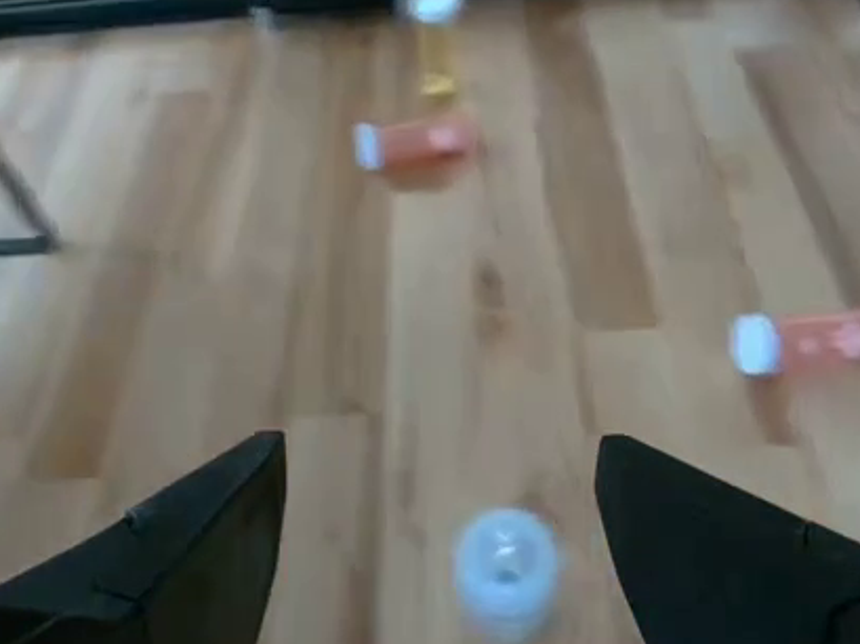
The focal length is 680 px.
<question>To fix the centring error on the pink bottle seen at <779, 344>, should the camera be rotated right or left?</question>
<answer>right</answer>
<question>In pixel coordinates where y counts downward from the top row, which of the pink bottle seen at <779, 344> or the orange bottle seen at <434, 139> has the larger y value?</question>
<answer>the pink bottle</answer>
<question>Which should a helper touch first if told to work through the objects from right to left in this photo, the pink bottle seen at <779, 344> or the orange bottle seen at <434, 139>?</question>
<answer>the pink bottle</answer>
